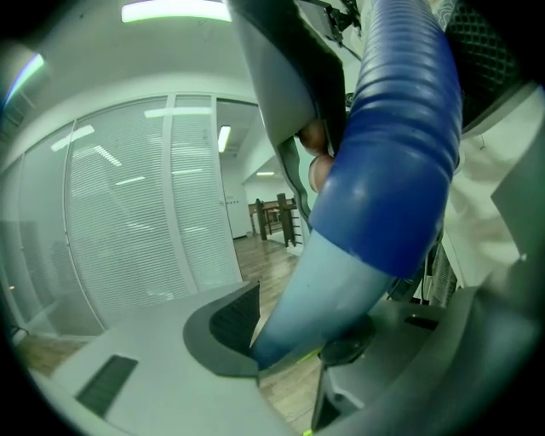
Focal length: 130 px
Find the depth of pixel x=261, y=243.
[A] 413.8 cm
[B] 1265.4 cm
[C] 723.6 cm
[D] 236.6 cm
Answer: [A]
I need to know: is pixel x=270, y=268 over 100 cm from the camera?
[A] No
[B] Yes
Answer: [B]
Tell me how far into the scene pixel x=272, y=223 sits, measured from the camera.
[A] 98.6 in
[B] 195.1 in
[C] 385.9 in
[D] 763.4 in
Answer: [B]
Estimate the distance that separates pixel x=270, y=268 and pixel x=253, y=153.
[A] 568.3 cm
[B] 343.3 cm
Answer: [B]
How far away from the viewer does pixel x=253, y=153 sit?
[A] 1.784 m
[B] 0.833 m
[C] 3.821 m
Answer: [C]
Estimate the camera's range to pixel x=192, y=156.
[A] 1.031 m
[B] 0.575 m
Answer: [A]
